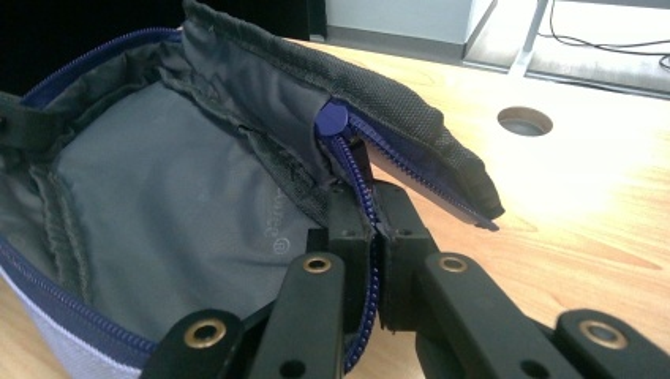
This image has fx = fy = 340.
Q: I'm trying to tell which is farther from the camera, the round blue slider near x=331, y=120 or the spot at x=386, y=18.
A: spot at x=386, y=18
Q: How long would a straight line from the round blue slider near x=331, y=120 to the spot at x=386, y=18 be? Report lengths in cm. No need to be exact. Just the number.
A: 169
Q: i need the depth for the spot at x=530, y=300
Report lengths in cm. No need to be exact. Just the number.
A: 21
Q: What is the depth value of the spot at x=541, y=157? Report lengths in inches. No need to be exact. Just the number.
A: 12
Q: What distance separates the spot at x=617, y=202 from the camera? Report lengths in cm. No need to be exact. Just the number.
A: 26
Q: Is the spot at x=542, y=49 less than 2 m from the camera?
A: yes
